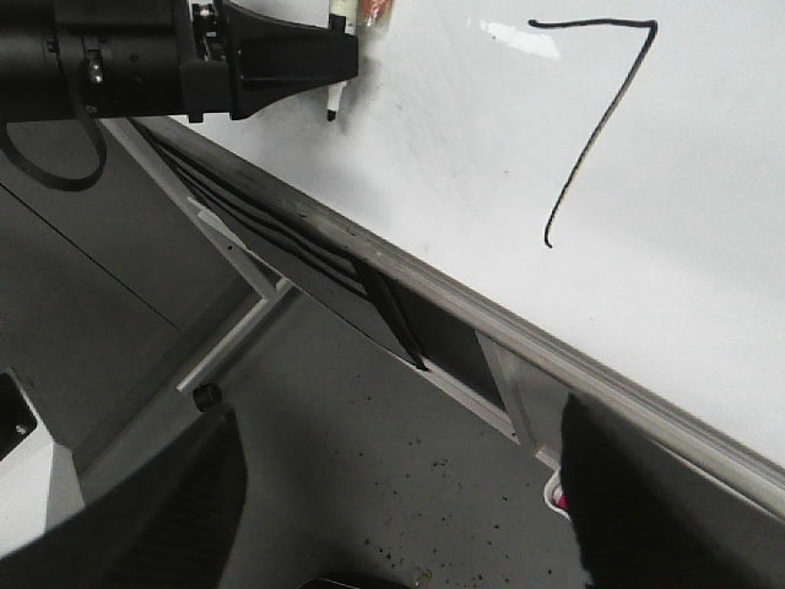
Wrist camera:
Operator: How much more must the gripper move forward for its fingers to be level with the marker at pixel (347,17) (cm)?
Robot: 25.2 centimeters
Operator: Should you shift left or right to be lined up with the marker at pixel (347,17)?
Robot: left
